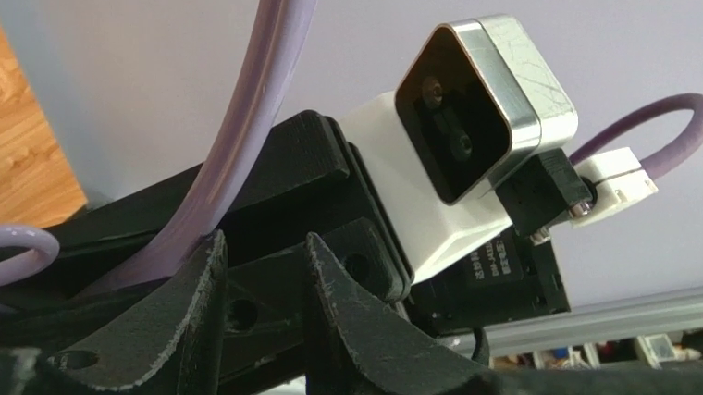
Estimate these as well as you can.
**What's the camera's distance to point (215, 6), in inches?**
About 24.9 in

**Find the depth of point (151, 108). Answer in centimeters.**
About 68.7 cm

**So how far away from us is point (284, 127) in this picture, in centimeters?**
About 17.5 cm

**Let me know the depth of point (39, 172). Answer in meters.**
About 0.638 m

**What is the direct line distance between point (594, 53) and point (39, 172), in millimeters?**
About 598 mm

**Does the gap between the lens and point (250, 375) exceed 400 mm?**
No

